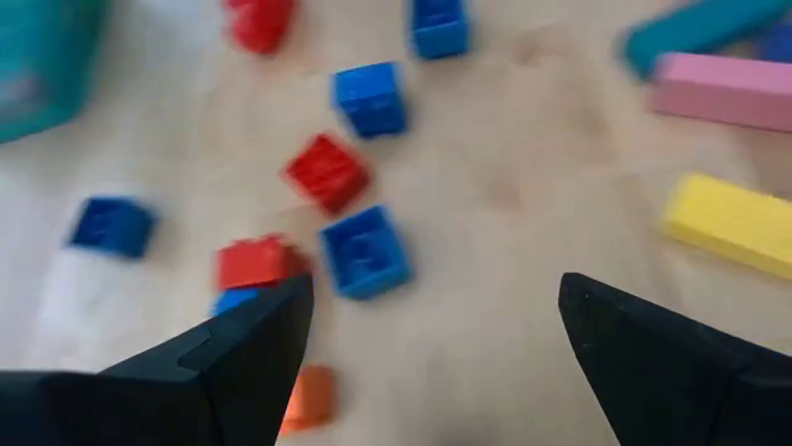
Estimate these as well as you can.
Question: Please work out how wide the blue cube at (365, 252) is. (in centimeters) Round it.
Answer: About 3 centimeters.

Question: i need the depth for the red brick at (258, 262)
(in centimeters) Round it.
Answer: About 17 centimeters.

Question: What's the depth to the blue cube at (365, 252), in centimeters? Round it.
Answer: About 18 centimeters.

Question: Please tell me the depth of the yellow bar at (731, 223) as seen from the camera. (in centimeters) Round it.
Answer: About 15 centimeters.

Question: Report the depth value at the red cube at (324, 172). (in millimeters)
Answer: About 198 millimeters.

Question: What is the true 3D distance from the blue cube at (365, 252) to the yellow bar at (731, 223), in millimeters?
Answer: About 144 millimeters.

